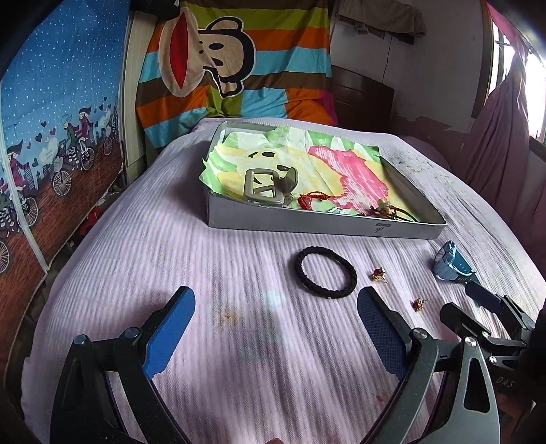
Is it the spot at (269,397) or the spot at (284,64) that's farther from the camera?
The spot at (284,64)

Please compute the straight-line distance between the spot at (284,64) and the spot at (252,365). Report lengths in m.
Approx. 1.536 m

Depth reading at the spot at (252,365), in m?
Approx. 0.103 m

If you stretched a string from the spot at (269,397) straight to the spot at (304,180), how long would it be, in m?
Approx. 0.258 m

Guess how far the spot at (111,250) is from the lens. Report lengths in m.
Approx. 0.125 m

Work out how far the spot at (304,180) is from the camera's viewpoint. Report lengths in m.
Approx. 0.286 m

